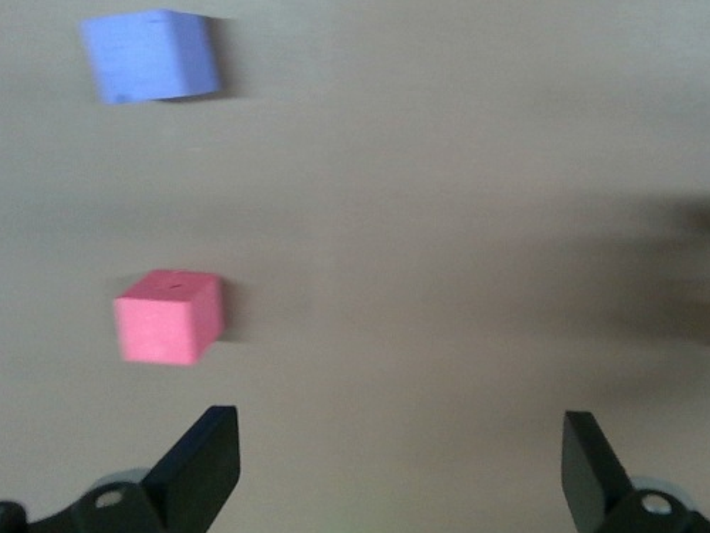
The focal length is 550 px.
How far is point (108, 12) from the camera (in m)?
0.433
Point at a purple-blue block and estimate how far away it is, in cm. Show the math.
Location: (149, 56)
Edges: (91, 63), (211, 47)
Apparent size = √((211 − 91)² + (63 − 47)²) = 121 px
Physical size ≈ 8.4 cm
Depth = focal length × physical size / apparent size = 550 × 8.4 / 121 = 38.2 cm
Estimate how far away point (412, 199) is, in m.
0.475
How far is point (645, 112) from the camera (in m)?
0.445
